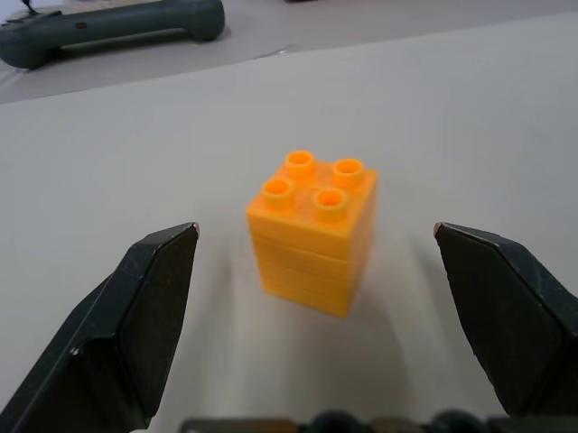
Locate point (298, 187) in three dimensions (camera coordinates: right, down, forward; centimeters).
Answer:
(0.3, -1.0, 11.5)

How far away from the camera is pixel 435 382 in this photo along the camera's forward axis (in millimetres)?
99

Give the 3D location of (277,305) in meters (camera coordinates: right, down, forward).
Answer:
(-0.004, 0.031, 0.125)

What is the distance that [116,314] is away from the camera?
0.061 metres

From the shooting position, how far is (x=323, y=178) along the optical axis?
116mm

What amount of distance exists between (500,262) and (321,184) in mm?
57

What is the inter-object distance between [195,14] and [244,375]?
1.116 ft

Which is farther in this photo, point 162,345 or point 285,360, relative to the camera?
point 285,360

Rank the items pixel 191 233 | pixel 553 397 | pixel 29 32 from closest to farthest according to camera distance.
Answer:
1. pixel 553 397
2. pixel 191 233
3. pixel 29 32

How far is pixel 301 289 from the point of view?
120 millimetres

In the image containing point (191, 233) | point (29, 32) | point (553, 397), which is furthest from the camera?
point (29, 32)

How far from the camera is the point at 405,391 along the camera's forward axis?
0.322ft

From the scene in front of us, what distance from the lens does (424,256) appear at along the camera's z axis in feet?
0.438

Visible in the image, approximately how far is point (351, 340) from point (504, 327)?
0.051m

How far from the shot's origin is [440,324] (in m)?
0.113

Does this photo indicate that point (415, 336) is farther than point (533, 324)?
Yes

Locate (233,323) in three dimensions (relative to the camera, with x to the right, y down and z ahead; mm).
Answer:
(-19, 37, 122)

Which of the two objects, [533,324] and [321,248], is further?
[321,248]

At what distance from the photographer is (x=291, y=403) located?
0.100m

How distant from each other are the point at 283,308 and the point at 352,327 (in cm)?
2.5

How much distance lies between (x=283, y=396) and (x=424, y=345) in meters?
0.045

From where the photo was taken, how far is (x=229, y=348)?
0.115 metres
